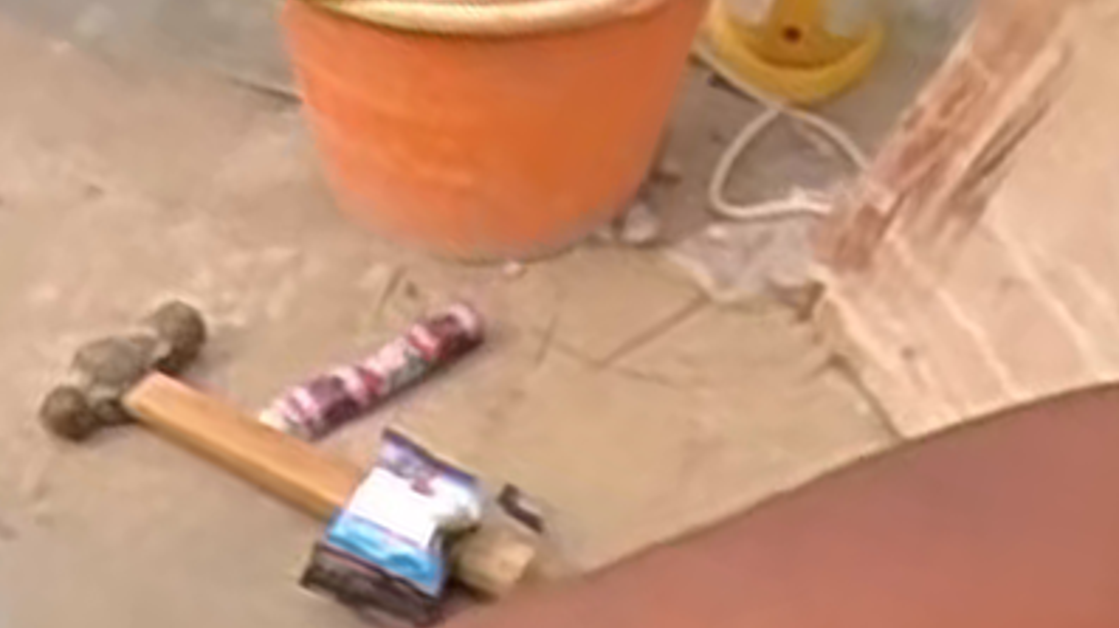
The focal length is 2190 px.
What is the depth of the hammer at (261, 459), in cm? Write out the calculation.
Edge pixels: (64, 371), (541, 551)
Physical size across the view ≈ 27.5 cm
Apparent size = √((541 − 64)² + (551 − 371)²) = 510 px
Distance = focal length × physical size ÷ apparent size = 2190 × 27.5 ÷ 510 = 118.1 cm
